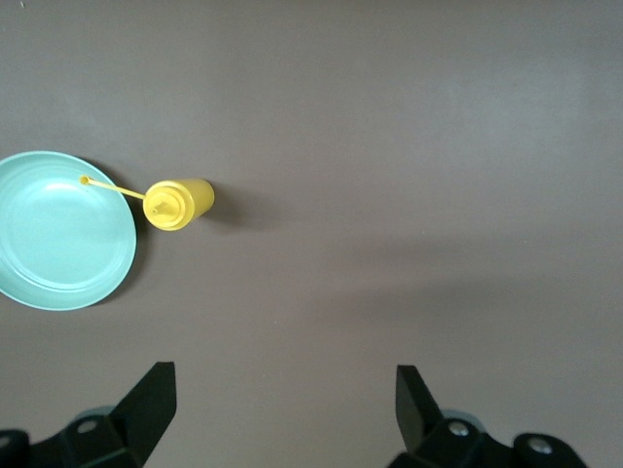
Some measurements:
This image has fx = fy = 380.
fingertips to the mint-green plate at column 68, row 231 ... 0.44 m
